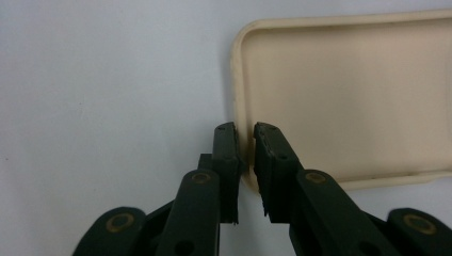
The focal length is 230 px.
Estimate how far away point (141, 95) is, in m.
0.110
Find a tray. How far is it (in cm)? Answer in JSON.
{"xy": [342, 78], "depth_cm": 11.5}
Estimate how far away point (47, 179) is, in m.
0.109
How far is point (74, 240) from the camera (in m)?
0.111
